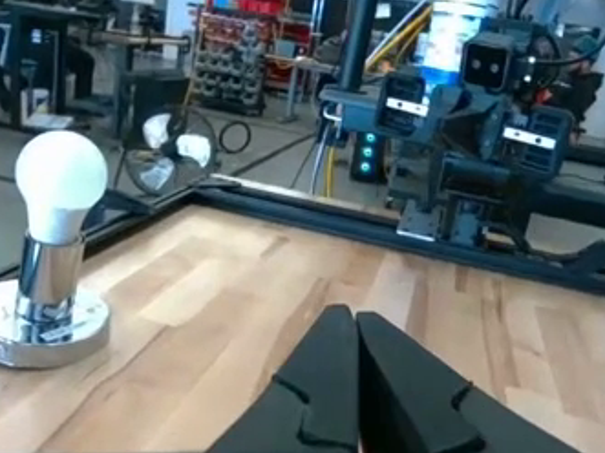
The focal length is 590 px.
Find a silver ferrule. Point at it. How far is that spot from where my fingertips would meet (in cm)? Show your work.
Where the fingertips would meet: at (361, 335), depth ≈ 11.0 cm
Silver ferrule: at (48, 284), depth ≈ 34.9 cm
Ahead = object depth - fingertip depth = 34.9 - 11.0 = 23.9 cm
Right of the fingertips ≈ -16.3 cm
Down from the fingertips ≈ 1.2 cm
Straight-line distance = √(ahead² + right² + down²) = √(23.9² + (-16.3)² + 1.2²) = 29.0 cm
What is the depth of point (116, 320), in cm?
38.6
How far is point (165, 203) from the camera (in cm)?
56.0
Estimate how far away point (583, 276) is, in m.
0.551
